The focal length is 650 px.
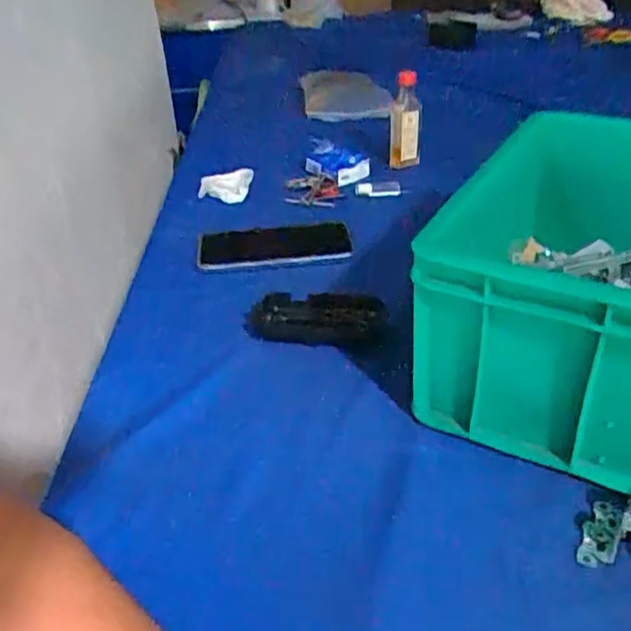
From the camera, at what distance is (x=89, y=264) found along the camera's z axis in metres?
1.127

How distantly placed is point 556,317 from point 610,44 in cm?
146.0

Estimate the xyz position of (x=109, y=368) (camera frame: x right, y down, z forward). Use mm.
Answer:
(-195, 50, 618)

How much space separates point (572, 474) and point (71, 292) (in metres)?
0.915

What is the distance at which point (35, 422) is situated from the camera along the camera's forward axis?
1.124 m

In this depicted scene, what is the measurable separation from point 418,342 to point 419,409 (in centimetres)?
6.1

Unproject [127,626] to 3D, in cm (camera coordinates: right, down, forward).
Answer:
(-8.6, 14.3, 29.9)

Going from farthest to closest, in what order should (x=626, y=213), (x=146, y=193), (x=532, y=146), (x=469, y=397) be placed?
(x=146, y=193), (x=626, y=213), (x=532, y=146), (x=469, y=397)

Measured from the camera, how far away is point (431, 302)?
0.412 metres

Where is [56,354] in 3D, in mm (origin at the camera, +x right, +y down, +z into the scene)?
(-437, 66, 1101)

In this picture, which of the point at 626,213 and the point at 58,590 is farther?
the point at 626,213

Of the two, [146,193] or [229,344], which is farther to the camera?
[146,193]

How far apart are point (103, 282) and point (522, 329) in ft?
3.006

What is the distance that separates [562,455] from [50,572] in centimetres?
31.7

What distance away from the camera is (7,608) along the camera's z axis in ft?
0.963

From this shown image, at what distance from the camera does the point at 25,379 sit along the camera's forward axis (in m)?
1.056

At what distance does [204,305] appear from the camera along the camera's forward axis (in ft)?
2.021

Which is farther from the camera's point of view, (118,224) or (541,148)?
(118,224)

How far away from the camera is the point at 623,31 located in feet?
4.895

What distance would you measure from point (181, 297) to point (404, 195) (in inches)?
12.93

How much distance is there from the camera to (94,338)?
1.167m

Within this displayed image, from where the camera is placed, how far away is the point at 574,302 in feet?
1.176

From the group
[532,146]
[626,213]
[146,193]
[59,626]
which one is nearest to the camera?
[59,626]
